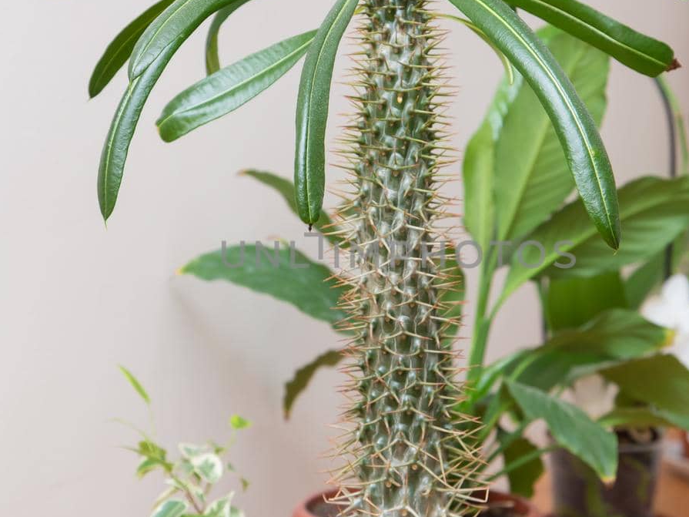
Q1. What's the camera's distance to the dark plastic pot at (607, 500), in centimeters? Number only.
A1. 177.8

